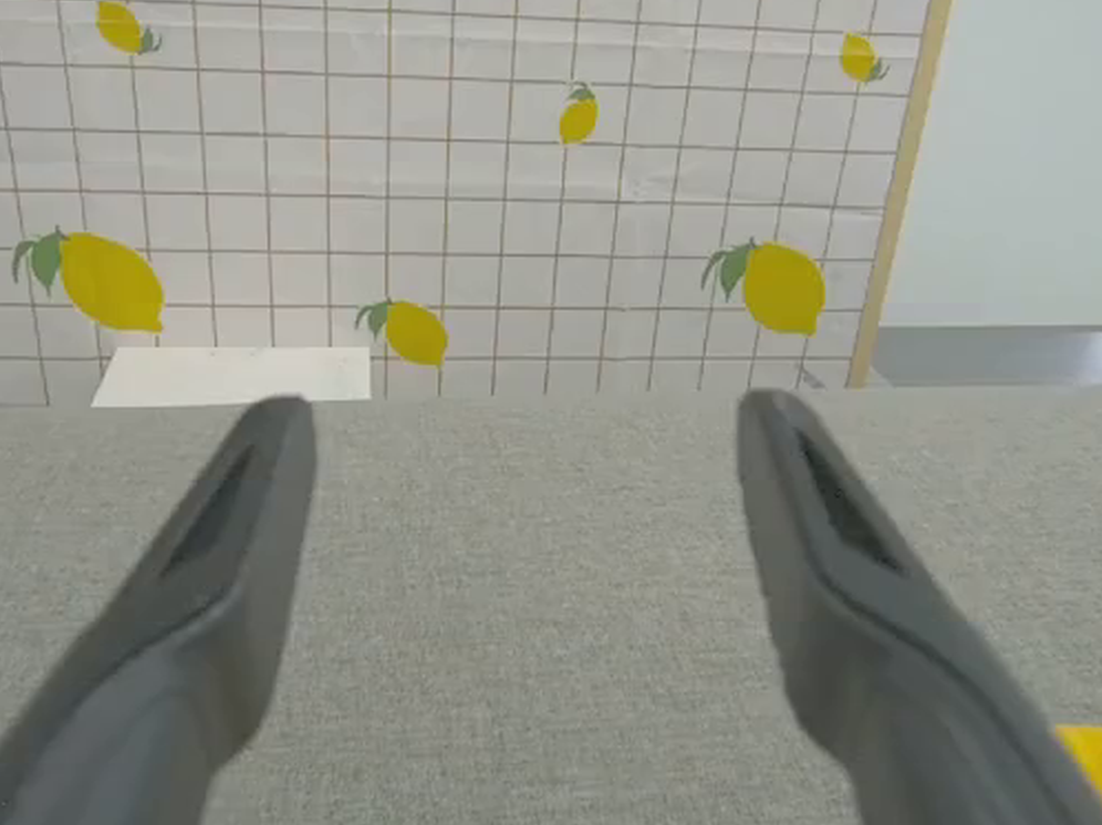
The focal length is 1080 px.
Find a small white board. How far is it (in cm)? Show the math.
Position in the image: (160, 372)
Endpoints: (105, 377), (370, 377)
Size in pixels = 370 - 105 = 265 px
Real size ≈ 22.2 cm
Depth = focal length × real size / size in pixels = 1080 × 22.2 / 265 = 90.5 cm
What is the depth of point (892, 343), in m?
1.242
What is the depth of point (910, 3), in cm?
87.4
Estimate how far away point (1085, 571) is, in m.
0.340
